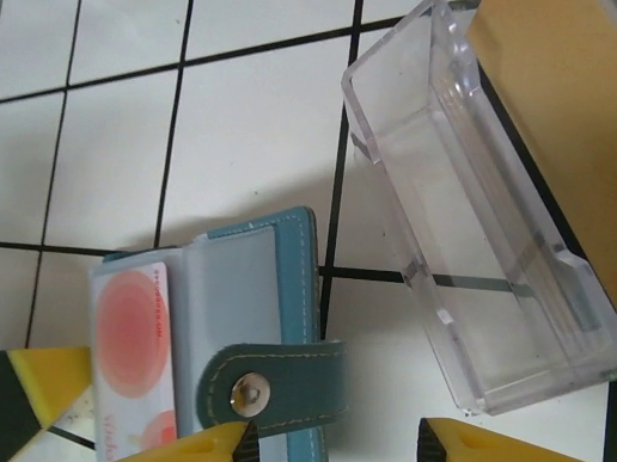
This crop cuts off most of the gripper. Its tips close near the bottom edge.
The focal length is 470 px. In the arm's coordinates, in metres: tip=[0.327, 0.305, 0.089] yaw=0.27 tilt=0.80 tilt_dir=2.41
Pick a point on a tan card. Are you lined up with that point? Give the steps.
Tan card: pixel (579, 111)
Going straight down, the gripper lands at: (447, 407)
Gap right in the picture ≈ 0.049 m
Gap up in the picture ≈ 0.069 m
Picture right, in the arm's axes = (cos(yaw), sin(yaw)) = (cos(0.27), sin(0.27)) = (0.964, 0.267)
Picture up, in the arm's axes = (-sin(yaw), cos(yaw)) = (-0.267, 0.964)
Move = gap right * picture right + gap up * picture up = 0.049 * (0.964, 0.267) + 0.069 * (-0.267, 0.964) = (0.029, 0.080) m
Target = tip + move = (0.327, 0.305) + (0.029, 0.080) = (0.356, 0.385) m
Length of the move = sqrt(0.029^2 + 0.080^2) = 0.085 m
Lined up (within 0.02 m)? 0.085 >= 0.02, so no
